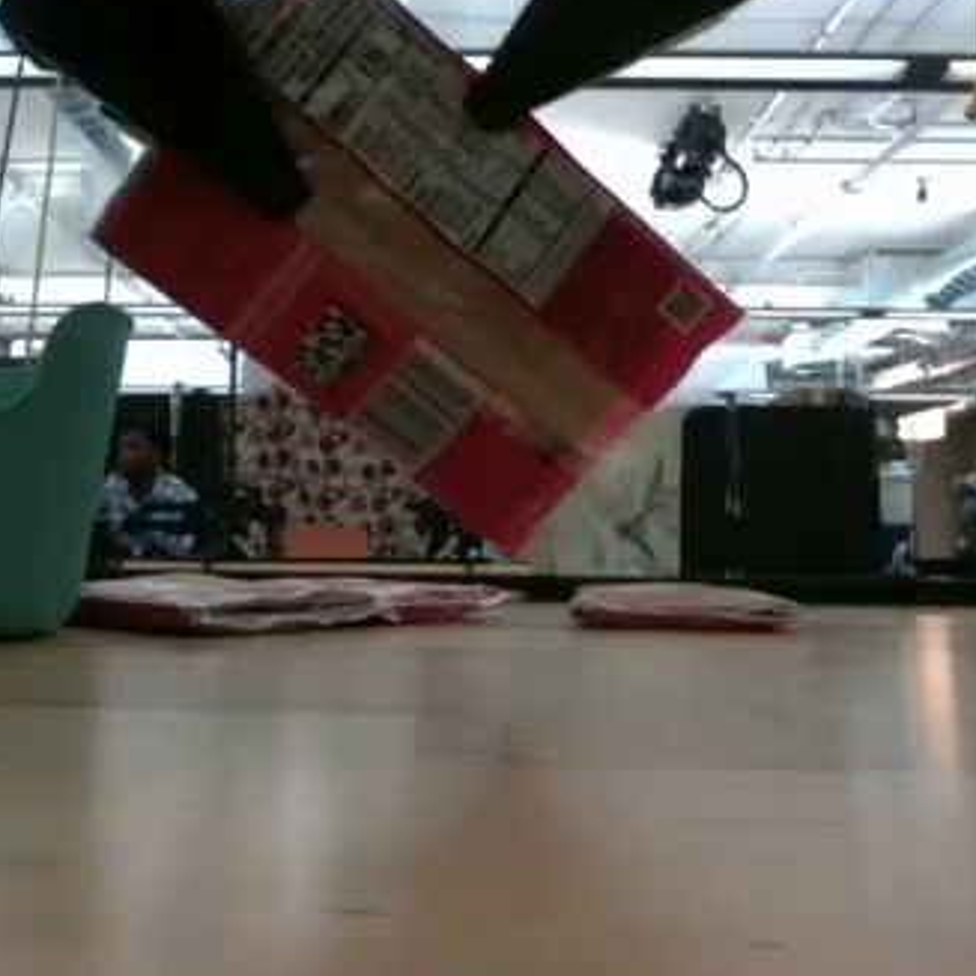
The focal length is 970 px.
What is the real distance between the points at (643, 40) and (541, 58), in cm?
2.7
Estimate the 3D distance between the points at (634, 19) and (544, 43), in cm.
2.4
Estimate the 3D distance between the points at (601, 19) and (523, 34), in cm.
2.0
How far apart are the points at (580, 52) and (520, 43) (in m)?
0.016
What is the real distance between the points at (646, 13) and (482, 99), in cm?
4.8
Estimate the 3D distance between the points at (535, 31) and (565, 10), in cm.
0.9
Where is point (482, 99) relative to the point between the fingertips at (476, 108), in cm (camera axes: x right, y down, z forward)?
0.1, 0.0, -0.6
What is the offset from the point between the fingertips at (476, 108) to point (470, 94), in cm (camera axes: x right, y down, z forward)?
-0.2, -0.2, -0.6
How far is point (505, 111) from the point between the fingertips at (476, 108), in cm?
1.1
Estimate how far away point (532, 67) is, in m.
0.262
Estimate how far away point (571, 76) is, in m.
0.260
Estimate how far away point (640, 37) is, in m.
0.251
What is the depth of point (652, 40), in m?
0.250
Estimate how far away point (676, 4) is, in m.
0.245
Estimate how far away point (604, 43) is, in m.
0.254
